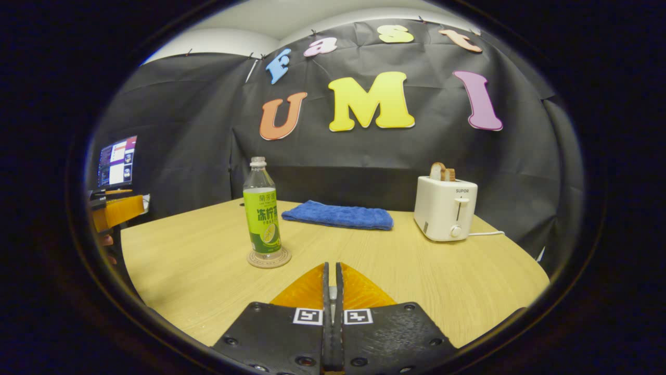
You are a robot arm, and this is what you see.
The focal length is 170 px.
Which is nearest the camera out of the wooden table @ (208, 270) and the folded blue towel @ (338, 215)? the wooden table
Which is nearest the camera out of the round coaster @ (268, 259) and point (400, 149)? the round coaster @ (268, 259)
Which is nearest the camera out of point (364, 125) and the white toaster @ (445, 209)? the white toaster @ (445, 209)
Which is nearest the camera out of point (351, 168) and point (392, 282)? point (392, 282)
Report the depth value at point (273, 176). 0.810 meters
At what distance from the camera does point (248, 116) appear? 0.840 meters
